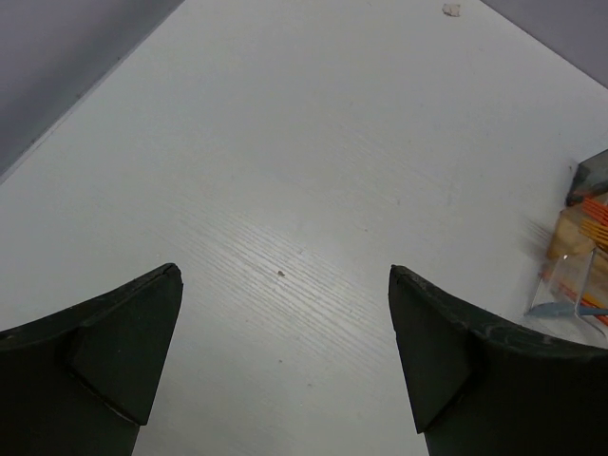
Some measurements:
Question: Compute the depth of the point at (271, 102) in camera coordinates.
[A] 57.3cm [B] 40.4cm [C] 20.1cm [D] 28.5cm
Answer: B

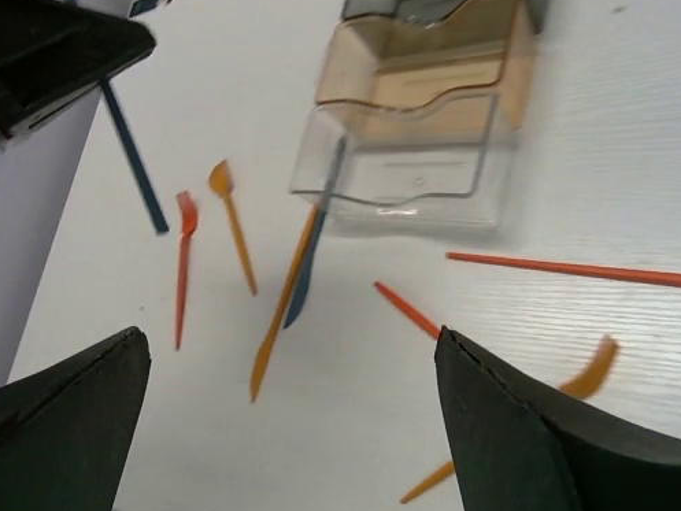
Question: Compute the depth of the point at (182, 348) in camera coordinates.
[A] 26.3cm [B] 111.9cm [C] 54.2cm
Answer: C

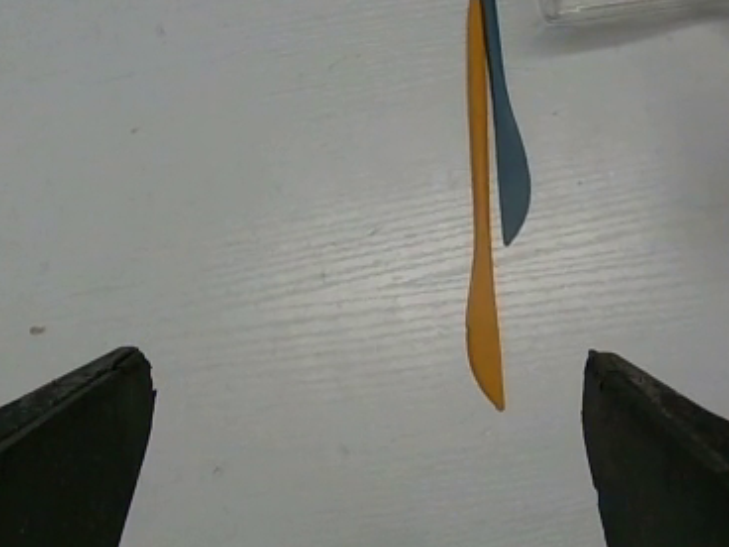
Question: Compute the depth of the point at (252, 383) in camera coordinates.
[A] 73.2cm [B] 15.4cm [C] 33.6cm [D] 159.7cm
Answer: C

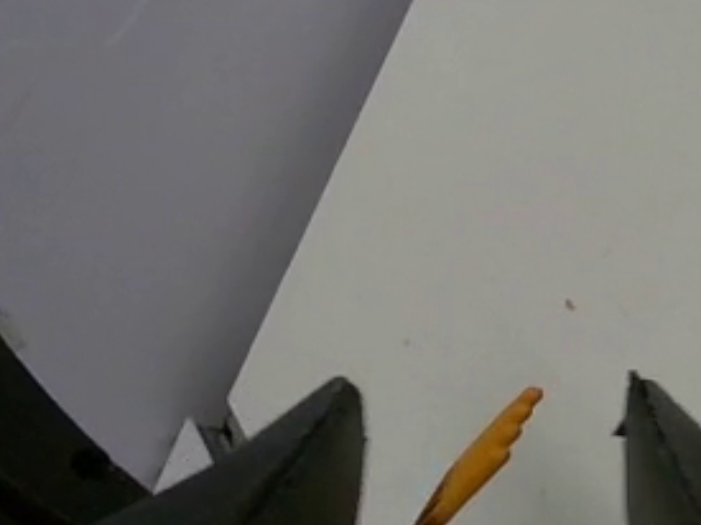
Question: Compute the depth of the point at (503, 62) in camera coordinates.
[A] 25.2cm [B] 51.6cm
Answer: B

